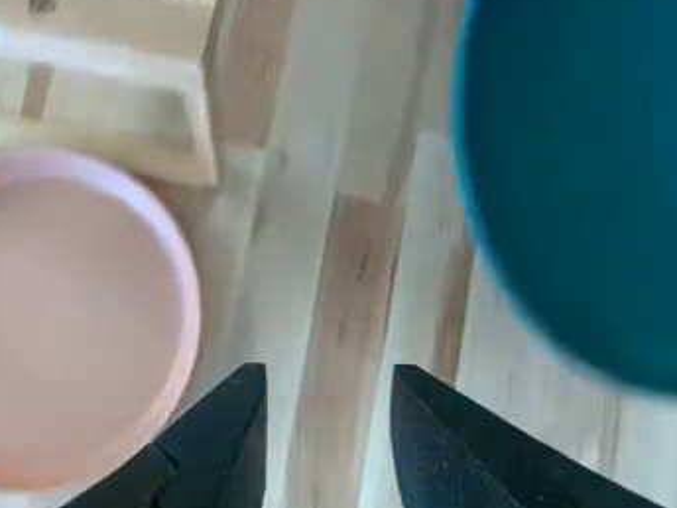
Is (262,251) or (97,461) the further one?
(262,251)

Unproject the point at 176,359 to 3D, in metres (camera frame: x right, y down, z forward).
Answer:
(-0.092, 0.059, 0.349)

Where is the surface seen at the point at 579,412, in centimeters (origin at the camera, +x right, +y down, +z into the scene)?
(13.8, 9.2, 37.7)

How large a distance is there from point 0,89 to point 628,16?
33.1 centimetres

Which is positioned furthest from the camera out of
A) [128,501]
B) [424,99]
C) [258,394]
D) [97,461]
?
[424,99]

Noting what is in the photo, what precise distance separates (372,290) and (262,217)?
0.077 m

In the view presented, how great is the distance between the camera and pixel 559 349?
0.646ft

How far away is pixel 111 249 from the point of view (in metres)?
0.356

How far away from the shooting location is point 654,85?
0.713 feet

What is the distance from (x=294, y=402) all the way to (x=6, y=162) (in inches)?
8.29

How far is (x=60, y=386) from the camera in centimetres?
33.9

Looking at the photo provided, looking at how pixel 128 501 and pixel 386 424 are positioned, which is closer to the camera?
pixel 128 501

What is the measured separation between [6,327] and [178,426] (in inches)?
12.34

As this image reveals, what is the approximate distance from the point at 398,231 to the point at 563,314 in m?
0.183

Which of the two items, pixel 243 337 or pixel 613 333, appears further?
pixel 243 337

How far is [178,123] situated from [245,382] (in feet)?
1.016

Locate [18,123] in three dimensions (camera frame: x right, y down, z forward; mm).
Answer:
(-187, -77, 360)

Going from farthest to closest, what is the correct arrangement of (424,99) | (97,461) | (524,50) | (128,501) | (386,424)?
1. (424,99)
2. (386,424)
3. (97,461)
4. (524,50)
5. (128,501)

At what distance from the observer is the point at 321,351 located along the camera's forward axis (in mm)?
364

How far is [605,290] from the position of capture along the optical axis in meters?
0.217

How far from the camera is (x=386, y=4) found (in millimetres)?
408

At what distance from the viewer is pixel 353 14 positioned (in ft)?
1.324

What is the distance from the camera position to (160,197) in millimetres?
367
